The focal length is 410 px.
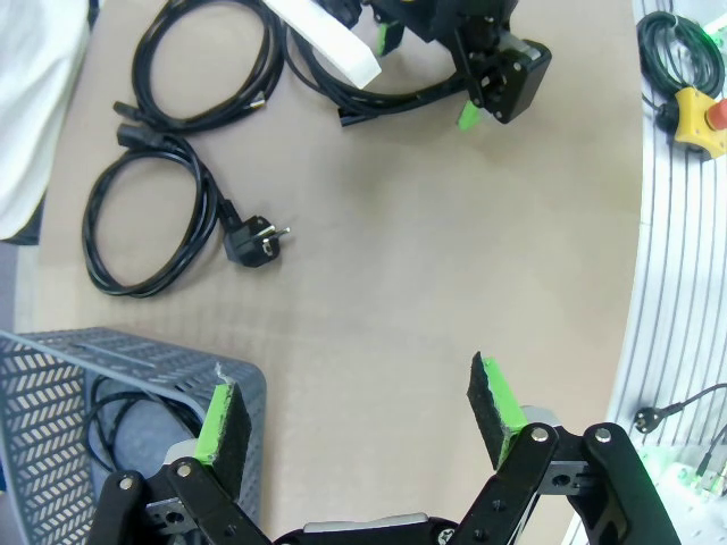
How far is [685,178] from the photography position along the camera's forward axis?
0.428 meters

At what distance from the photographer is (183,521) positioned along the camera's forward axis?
83mm

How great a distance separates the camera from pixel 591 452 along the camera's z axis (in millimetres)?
85

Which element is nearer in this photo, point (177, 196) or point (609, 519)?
point (609, 519)

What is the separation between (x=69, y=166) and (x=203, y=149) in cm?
17.4

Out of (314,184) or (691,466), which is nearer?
(314,184)

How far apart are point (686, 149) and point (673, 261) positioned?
16.4 cm

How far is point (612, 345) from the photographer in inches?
12.11

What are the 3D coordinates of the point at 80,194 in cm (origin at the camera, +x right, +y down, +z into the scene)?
(-29.5, -8.7, 34.9)

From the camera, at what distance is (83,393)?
0.345m

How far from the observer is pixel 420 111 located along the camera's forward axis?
1.048 feet

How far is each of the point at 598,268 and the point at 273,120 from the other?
0.303 metres

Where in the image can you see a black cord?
[100, 400]

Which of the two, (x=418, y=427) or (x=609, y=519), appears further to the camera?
(x=418, y=427)

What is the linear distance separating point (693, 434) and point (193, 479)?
2.111 ft

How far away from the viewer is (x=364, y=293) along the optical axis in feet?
1.067

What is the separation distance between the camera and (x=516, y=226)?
12.38 inches

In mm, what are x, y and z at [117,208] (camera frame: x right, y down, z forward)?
(-238, -68, 344)
